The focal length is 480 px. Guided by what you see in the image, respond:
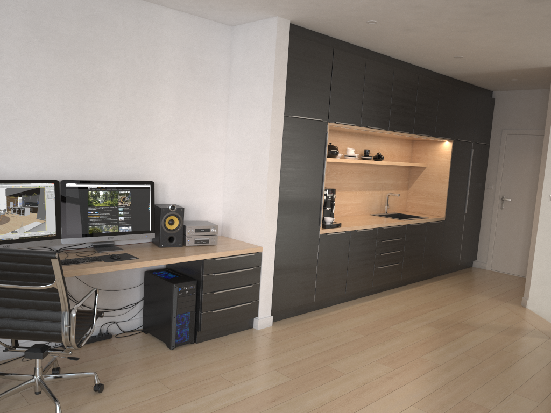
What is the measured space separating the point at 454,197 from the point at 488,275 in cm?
133

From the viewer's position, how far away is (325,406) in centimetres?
303

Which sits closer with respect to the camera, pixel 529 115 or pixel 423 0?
pixel 423 0

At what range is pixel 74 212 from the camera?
347 centimetres

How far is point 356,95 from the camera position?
482cm

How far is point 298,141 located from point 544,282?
3.35 metres

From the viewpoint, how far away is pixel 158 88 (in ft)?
13.0

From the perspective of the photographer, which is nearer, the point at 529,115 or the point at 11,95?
the point at 11,95

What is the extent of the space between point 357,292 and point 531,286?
78.1 inches

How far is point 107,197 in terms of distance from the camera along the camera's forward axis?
11.9ft

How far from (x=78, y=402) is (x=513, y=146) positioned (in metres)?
6.56

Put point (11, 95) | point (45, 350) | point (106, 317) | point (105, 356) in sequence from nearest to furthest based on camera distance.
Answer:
point (45, 350)
point (11, 95)
point (105, 356)
point (106, 317)

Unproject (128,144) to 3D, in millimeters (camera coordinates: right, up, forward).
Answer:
(-1176, 494, 3828)

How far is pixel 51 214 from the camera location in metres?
3.36

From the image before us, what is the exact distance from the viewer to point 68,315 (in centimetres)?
263

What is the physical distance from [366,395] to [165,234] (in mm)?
1950

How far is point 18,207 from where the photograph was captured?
319 cm

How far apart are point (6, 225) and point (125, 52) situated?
156cm

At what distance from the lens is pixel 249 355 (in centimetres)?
370

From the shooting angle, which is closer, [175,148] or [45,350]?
[45,350]

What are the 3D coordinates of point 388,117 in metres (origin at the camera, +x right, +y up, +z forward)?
(1.25, 0.98, 5.27)

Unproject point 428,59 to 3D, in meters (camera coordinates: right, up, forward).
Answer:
(1.68, 1.62, 5.27)

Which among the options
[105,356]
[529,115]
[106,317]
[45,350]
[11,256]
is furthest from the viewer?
[529,115]
